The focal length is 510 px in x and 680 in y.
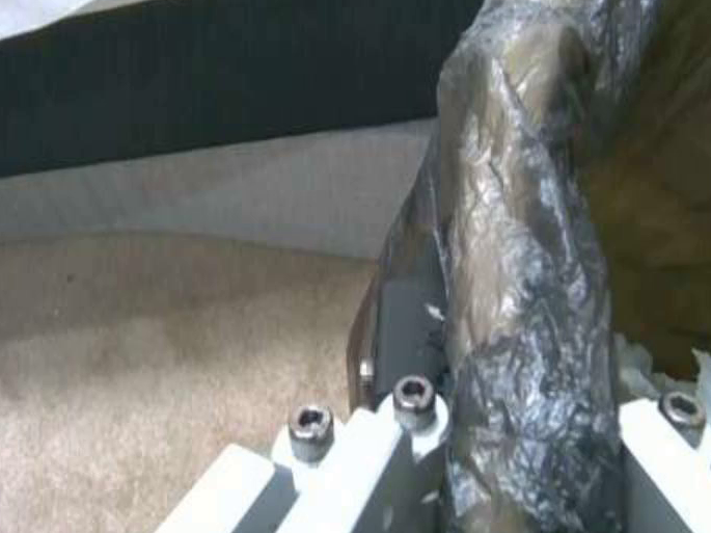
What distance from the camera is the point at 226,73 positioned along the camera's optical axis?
17.67 inches

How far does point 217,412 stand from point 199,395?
2.9 cm

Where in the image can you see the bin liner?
(526,338)

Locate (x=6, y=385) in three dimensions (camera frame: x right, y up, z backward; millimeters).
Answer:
(-400, -103, -612)

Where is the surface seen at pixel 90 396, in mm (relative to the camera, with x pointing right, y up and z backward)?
(-295, -109, -589)

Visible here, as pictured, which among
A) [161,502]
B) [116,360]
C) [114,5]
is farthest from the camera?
[116,360]

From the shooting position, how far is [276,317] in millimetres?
616

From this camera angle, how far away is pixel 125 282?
671 mm

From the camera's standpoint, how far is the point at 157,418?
0.565m

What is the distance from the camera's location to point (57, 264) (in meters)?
0.699

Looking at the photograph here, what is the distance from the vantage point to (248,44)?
1.414 feet

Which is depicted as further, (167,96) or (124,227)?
(124,227)

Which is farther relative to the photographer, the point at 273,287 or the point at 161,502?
the point at 273,287

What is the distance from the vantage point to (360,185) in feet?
1.831

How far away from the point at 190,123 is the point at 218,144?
3.0cm

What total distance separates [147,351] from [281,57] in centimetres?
32.4

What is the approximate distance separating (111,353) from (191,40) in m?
0.325

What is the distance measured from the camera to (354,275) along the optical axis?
0.634m
